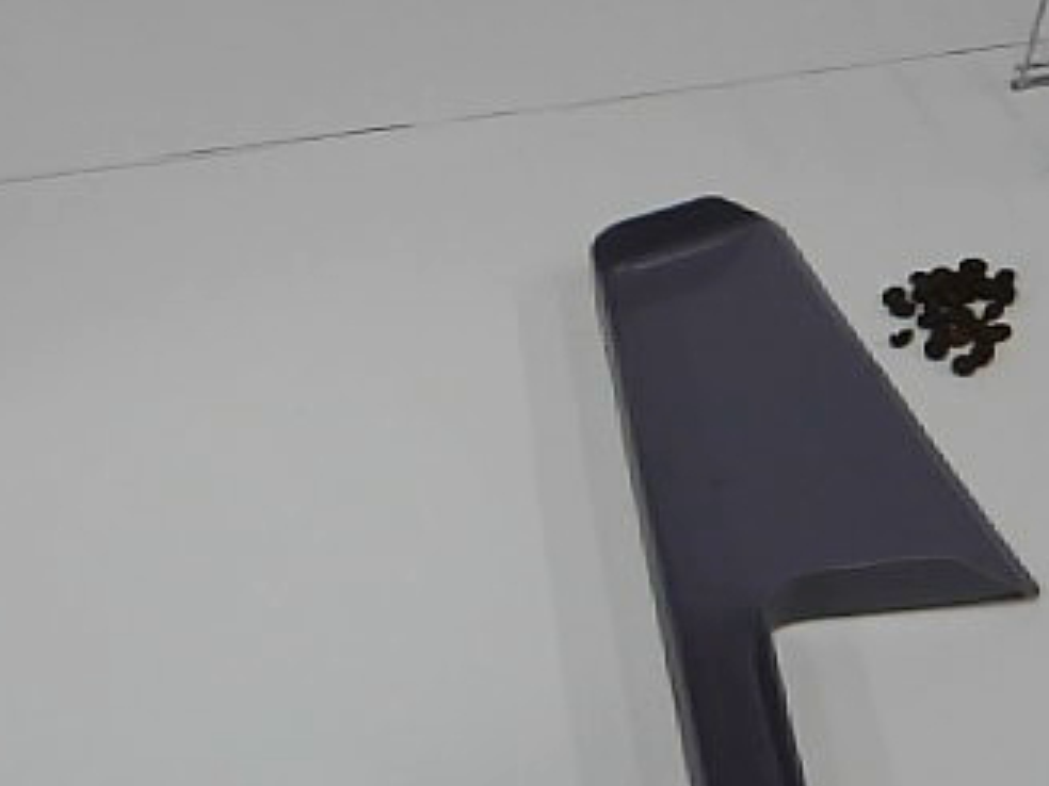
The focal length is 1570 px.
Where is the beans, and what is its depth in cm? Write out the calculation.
Pixel: (954, 308)
Edge pixels: (893, 317), (1002, 317)
Size in pixels = 1002 - 893 = 109 px
Actual size ~ 3.8 cm
Depth = focal length * actual size / size in pixels = 1570 * 3.8 / 109 = 54.7 cm
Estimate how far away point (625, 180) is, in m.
0.64
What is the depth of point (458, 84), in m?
0.70
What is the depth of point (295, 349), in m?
0.58
